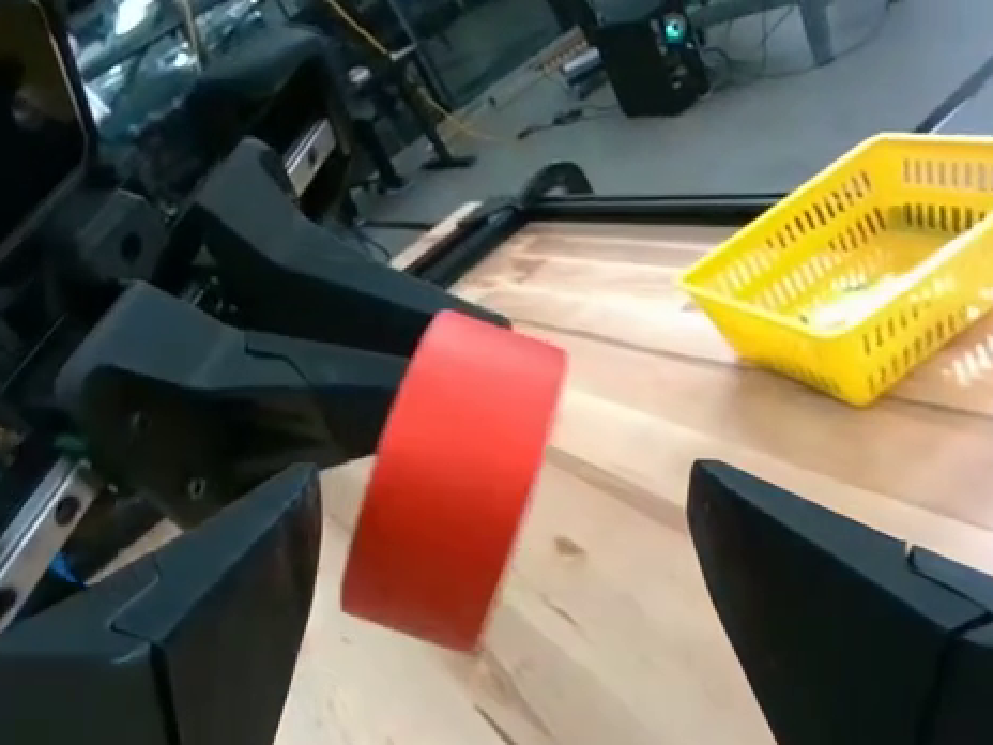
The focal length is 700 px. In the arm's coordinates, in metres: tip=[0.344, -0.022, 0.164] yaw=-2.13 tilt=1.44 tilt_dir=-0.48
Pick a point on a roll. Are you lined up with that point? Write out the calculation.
Roll: pixel (459, 472)
Where the gripper would land if lowered vertically: (525, 503)
Gap right in the picture ≈ -0.003 m
Gap up in the picture ≈ -0.007 m (as if seen from straight overhead; perspective puts the point's pixel above the landing spot)
Picture right, in the arm's axes = (cos(yaw), sin(yaw)) = (cos(-2.13), sin(-2.13)) = (-0.531, -0.848)
Picture up, in the arm's axes = (-sin(yaw), cos(yaw)) = (0.848, -0.531)
Move = gap right · picture right + gap up · picture up = -0.003 · (-0.531, -0.848) + (-0.007) · (0.848, -0.531) = (-0.004, 0.006) m
New position = tip + move = (0.344, -0.022) + (-0.004, 0.006) = (0.340, -0.016) m
Distance to move = √((-0.004)² + 0.006²) = 0.007 m
Lined up (within 0.02 m)? 0.007 < 0.02, so yes
